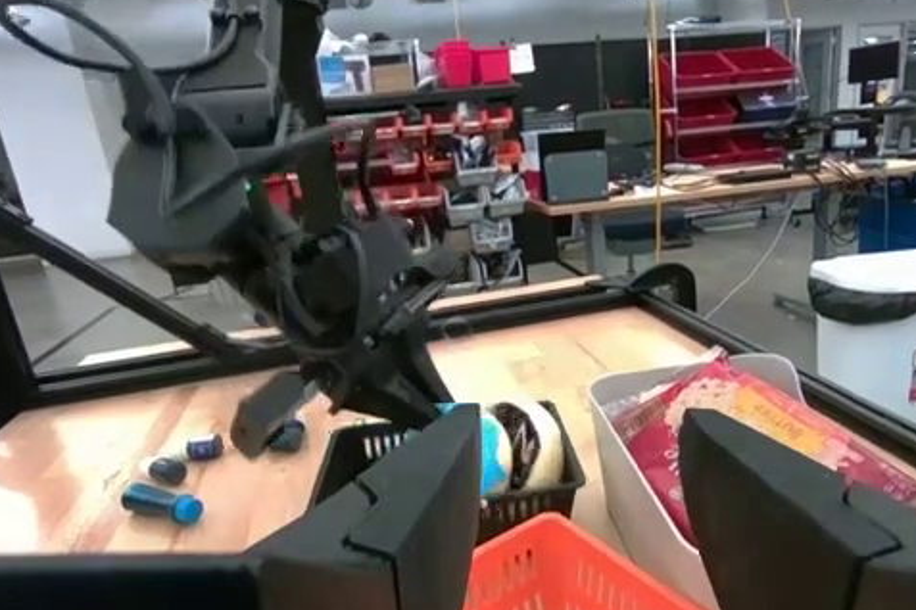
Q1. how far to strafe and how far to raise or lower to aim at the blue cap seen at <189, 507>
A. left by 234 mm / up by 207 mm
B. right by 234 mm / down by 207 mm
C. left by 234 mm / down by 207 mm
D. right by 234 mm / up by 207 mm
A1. C

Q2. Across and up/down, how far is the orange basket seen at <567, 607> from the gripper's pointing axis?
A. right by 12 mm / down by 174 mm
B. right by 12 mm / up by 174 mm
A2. A

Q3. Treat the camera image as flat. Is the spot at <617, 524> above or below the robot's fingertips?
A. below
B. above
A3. A

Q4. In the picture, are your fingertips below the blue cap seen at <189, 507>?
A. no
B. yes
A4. A

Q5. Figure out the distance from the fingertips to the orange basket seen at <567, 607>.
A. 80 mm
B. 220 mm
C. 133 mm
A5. B

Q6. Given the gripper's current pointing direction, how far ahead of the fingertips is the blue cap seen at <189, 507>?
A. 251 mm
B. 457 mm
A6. A

